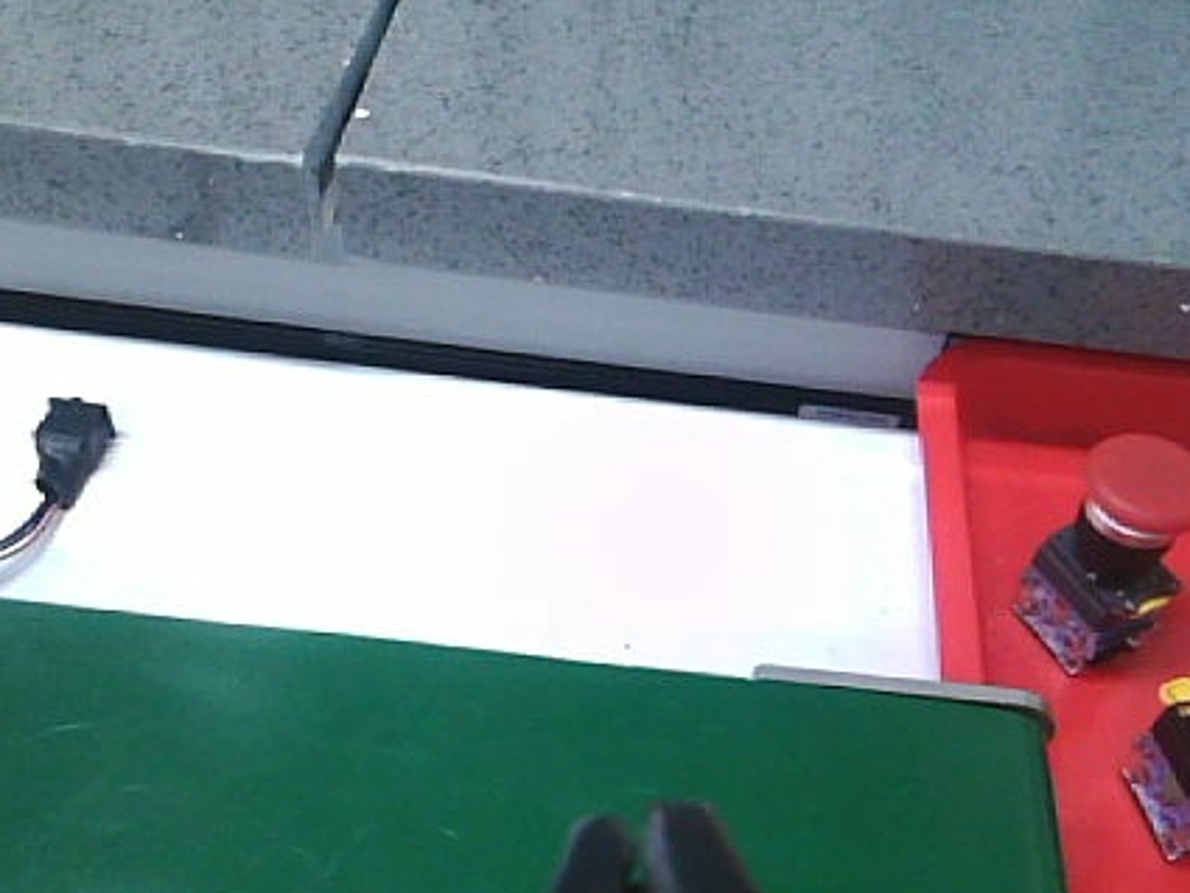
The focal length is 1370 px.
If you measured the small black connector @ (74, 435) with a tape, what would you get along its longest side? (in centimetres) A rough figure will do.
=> I make the small black connector @ (74, 435) about 4cm.
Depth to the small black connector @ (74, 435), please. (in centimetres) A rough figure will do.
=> 48cm.
